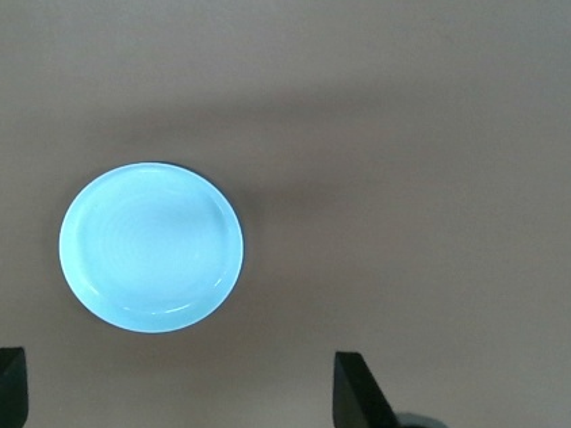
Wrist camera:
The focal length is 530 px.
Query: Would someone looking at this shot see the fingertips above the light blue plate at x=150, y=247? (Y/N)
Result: N.
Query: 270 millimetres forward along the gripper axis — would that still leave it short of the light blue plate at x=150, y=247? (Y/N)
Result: Y
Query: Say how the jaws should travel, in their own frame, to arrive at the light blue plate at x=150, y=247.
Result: The gripper should go 5.7 centimetres left, 6.0 centimetres down and 37.7 centimetres forward.
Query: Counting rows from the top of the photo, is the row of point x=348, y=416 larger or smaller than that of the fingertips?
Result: The row number is larger for point x=348, y=416.
